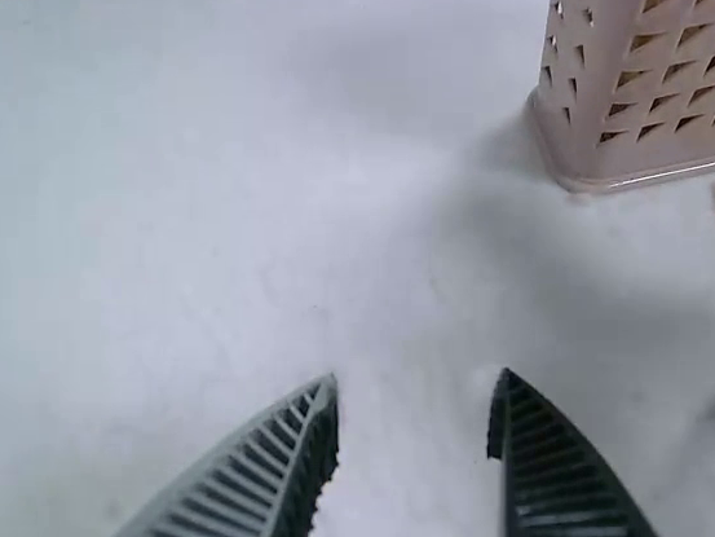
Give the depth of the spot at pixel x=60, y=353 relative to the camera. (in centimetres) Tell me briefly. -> The spot at pixel x=60, y=353 sits about 26 centimetres away.
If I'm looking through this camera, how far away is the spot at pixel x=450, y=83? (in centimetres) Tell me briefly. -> Approximately 30 centimetres.
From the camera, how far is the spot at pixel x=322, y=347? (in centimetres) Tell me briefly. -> About 24 centimetres from the camera.
